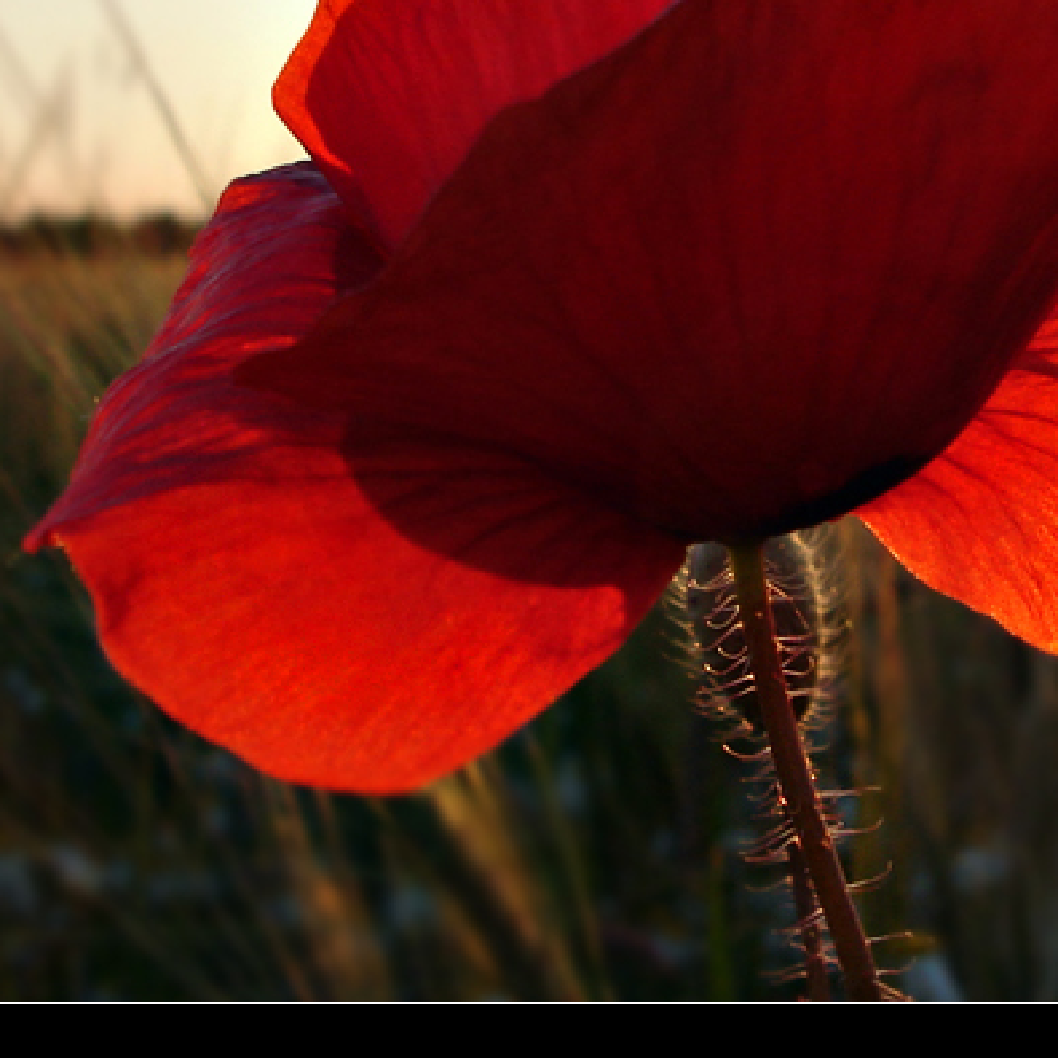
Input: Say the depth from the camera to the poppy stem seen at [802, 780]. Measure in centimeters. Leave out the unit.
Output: 14.1
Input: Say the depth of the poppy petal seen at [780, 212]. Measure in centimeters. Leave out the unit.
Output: 13.3
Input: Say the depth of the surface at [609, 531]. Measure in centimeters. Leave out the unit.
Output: 15.2
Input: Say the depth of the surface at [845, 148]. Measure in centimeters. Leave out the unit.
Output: 13.2
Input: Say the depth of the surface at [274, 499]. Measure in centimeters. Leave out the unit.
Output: 14.7
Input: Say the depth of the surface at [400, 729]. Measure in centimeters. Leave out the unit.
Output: 14.5
